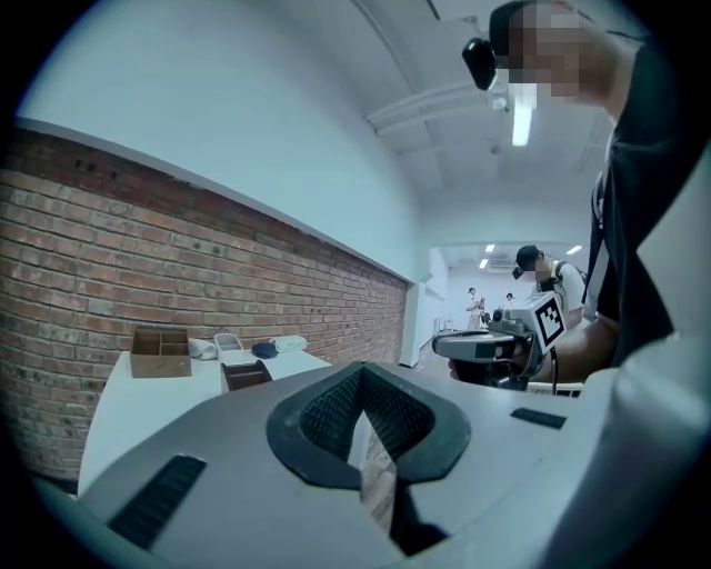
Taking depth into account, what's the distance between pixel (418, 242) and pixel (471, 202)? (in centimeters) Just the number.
108.3
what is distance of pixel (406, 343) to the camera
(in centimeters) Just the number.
240.9
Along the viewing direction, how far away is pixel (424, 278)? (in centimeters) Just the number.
250.4
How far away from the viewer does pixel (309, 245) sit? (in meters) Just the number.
0.997
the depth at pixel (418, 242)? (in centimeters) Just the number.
253.3
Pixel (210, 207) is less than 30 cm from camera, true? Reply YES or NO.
NO
